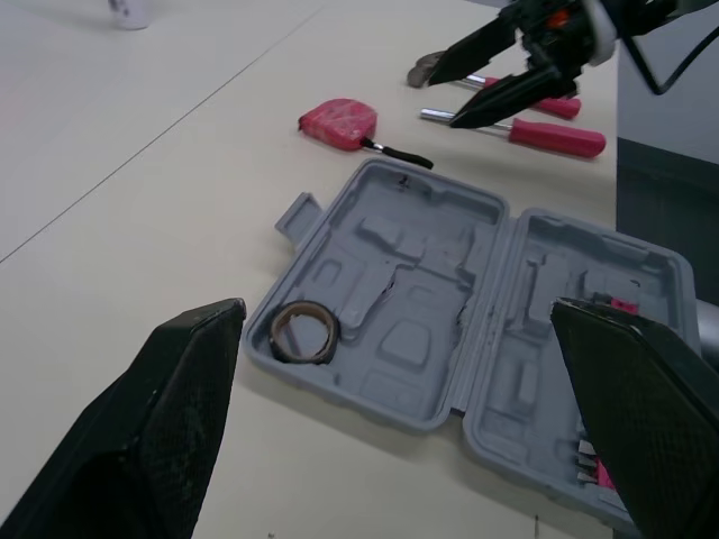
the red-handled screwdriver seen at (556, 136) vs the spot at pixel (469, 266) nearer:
spot at pixel (469, 266)
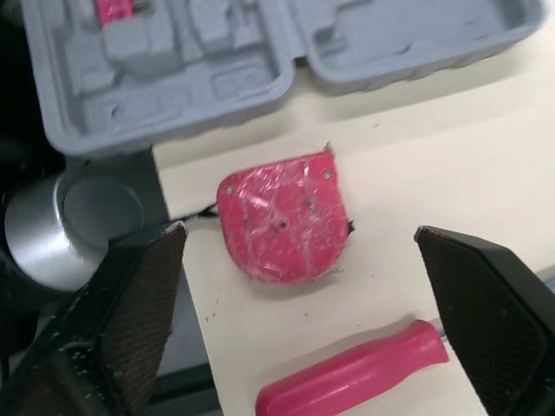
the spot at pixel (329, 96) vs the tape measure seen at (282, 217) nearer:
tape measure seen at (282, 217)
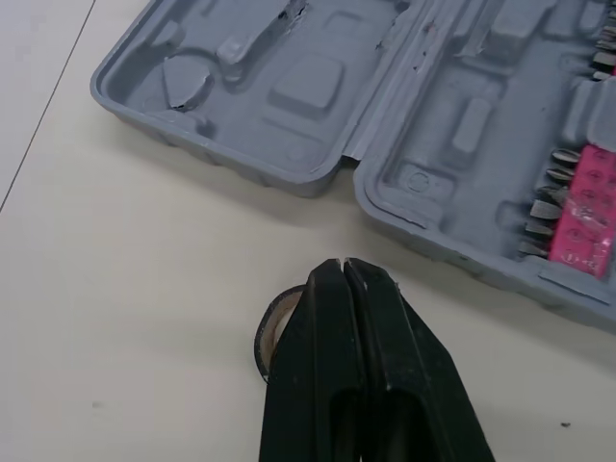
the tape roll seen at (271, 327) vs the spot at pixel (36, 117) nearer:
tape roll seen at (271, 327)
